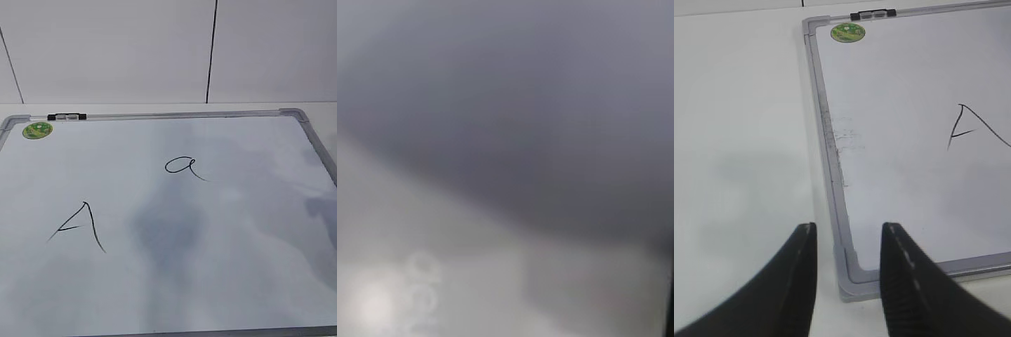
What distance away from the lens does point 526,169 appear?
3.90 inches

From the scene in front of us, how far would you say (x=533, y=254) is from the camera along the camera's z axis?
0.103m

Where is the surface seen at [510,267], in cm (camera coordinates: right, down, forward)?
(0.0, 1.2, 10.3)

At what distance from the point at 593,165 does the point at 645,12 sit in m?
0.019

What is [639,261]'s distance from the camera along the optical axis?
0.105 meters

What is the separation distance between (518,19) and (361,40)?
19mm

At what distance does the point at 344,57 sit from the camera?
93mm

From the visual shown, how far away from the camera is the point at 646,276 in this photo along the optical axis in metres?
0.106

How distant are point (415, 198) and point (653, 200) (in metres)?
0.030

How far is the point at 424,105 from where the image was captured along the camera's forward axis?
9.5 cm

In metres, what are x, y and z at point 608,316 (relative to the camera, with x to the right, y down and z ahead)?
(0.013, 0.018, 0.107)

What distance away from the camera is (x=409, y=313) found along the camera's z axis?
10.4cm

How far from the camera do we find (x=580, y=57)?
0.314ft

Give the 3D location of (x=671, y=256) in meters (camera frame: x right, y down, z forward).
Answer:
(0.020, 0.010, 0.105)

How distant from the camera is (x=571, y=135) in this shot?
0.323 ft

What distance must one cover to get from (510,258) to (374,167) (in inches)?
0.79
